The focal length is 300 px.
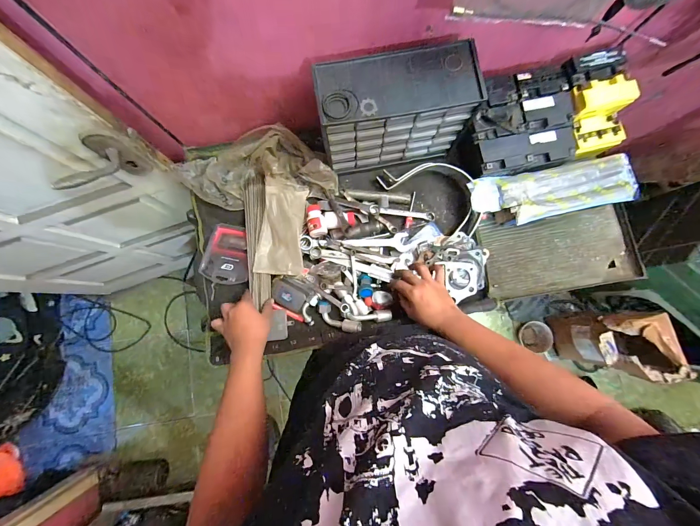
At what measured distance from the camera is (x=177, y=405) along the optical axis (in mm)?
1350

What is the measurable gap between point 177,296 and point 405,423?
4.662 ft

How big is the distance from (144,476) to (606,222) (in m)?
1.834

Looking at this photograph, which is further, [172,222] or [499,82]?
[172,222]

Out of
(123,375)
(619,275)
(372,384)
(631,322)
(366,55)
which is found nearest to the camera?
(372,384)

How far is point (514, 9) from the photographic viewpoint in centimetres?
41.8

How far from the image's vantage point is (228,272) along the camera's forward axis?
0.670m

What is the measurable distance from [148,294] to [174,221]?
1.671 feet

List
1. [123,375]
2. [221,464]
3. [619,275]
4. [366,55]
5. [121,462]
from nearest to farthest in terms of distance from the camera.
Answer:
[221,464], [366,55], [619,275], [121,462], [123,375]

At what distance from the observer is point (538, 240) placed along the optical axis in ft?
2.306

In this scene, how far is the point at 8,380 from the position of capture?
3.834ft

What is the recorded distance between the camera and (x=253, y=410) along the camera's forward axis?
17.82 inches

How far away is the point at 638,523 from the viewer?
0.178 metres

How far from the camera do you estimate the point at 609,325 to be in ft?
3.405

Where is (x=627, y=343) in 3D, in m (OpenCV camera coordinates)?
(0.943, 0.275, 1.005)

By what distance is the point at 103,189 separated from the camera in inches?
27.60

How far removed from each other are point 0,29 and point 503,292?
2.985ft

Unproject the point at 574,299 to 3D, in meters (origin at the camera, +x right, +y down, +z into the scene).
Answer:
(1.077, 0.175, 1.417)

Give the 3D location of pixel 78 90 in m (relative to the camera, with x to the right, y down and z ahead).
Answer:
(-0.423, -0.268, 0.460)

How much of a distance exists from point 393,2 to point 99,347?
177.5cm

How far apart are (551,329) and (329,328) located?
1.168m

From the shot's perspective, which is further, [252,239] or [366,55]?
[252,239]

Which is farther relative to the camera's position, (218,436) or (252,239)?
(252,239)
